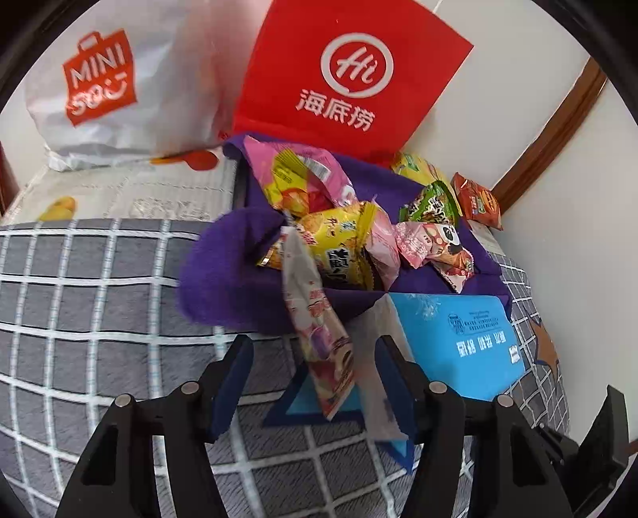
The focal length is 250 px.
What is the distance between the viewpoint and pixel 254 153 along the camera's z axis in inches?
7.28

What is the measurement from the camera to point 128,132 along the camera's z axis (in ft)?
0.522

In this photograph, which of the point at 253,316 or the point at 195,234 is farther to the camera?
the point at 195,234

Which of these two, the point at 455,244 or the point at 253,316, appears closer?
the point at 253,316

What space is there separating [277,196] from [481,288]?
0.270 meters

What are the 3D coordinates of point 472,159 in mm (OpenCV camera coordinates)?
(374, -280, 445)

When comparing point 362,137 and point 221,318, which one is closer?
point 221,318

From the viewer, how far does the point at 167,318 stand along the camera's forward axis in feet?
0.422

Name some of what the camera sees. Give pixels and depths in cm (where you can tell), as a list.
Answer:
- purple cloth (223,275): 12.5 cm
- blue tissue pack (459,343): 12.8 cm
- grey checked bedcover (80,299)
- long pink-and-white snack packet (319,331): 11.5 cm
- white plastic bag (104,92)
- red paper bag (351,80): 20.6 cm

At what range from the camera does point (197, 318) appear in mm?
135

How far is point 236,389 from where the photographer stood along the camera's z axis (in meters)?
0.086

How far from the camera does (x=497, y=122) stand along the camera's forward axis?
348 millimetres

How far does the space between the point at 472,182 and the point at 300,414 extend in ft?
1.982

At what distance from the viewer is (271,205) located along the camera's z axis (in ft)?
0.618

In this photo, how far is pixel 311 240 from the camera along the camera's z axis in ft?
0.521

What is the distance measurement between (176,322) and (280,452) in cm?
9.8

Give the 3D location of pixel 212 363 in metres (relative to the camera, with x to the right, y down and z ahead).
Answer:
(-0.040, 0.034, 0.085)

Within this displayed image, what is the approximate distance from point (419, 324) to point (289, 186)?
12.5 centimetres
